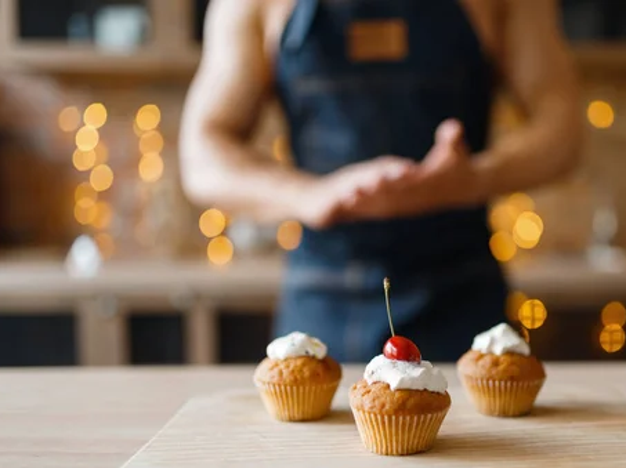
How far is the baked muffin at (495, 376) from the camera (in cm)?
91.8
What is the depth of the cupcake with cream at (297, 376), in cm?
90.3
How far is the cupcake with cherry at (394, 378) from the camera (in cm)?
80.1
